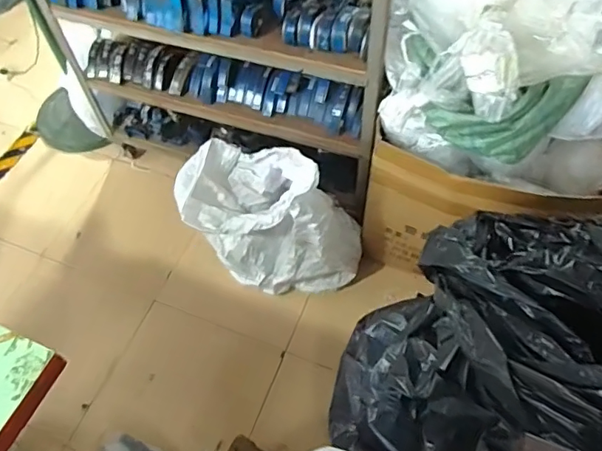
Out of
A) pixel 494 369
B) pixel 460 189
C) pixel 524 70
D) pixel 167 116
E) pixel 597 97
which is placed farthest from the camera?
pixel 167 116

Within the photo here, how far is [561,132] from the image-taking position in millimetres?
1241

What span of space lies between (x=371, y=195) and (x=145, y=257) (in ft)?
2.851

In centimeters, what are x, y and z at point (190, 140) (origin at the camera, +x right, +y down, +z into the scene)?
(-44.0, -33.8, 195.9)

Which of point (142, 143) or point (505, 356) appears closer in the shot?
point (505, 356)

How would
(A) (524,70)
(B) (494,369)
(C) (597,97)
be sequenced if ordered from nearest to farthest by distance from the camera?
1. (B) (494,369)
2. (A) (524,70)
3. (C) (597,97)

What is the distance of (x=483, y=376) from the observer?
34.35 inches

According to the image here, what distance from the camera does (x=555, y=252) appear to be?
96.8 cm

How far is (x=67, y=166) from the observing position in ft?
6.724

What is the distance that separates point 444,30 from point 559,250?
1.748 feet

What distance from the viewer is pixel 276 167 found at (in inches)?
56.80

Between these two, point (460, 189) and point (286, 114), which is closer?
point (460, 189)

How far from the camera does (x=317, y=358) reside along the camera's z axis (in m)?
1.604

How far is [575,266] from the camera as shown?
0.872 metres

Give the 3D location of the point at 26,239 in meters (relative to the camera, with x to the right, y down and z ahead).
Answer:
(-1.022, 0.049, 1.846)

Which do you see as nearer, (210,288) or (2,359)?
(2,359)

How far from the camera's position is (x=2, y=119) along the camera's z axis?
2386 millimetres

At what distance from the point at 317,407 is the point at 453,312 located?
814mm

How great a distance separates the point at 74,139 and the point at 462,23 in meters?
1.719

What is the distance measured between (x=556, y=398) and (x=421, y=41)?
797 mm

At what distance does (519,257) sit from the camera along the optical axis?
0.963 m

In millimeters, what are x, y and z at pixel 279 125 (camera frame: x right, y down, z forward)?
(-73, -333, 1651)

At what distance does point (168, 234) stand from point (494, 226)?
3.933ft
